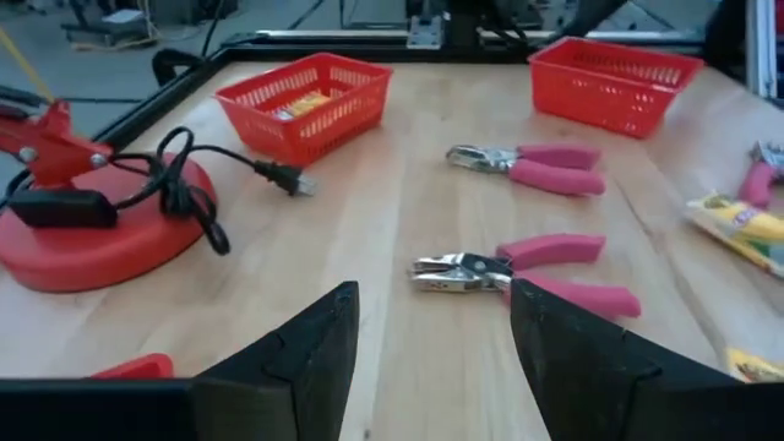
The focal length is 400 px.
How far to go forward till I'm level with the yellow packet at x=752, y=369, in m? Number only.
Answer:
0.075
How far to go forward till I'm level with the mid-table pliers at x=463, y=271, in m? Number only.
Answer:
0.139
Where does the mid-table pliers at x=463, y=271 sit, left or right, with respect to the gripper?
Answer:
right
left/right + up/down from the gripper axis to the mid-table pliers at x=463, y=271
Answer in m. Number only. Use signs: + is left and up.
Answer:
-0.034, -0.062
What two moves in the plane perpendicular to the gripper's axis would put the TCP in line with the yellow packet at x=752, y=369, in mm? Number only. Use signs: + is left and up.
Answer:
-180, -88
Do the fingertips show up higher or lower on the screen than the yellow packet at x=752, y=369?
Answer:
higher
